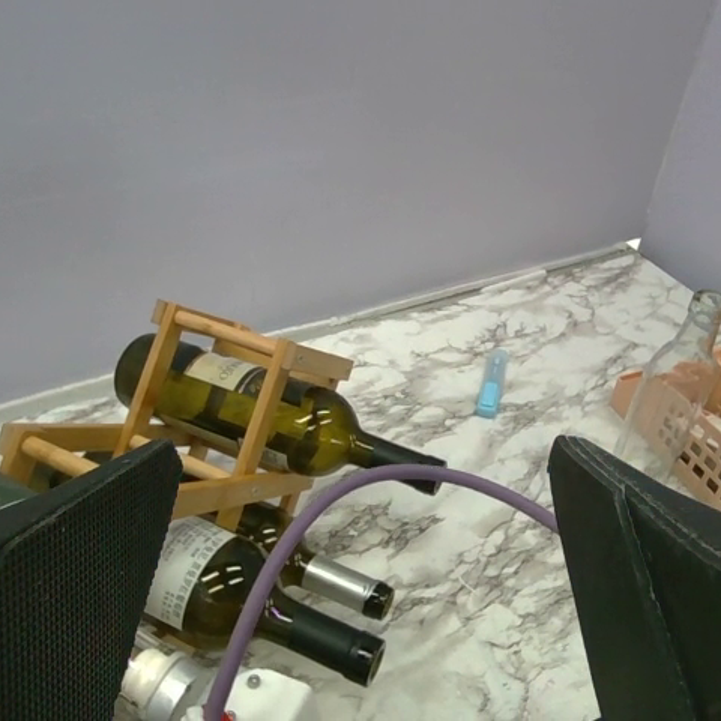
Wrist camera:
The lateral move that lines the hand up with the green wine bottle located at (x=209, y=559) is 10.8 cm left.
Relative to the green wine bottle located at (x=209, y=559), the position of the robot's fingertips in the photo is higher.
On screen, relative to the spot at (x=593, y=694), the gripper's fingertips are higher.
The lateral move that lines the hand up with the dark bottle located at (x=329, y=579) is 4.3 cm left.
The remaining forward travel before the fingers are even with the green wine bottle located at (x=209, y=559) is 8.9 cm.
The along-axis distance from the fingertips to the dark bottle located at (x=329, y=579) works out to 11.9 cm.
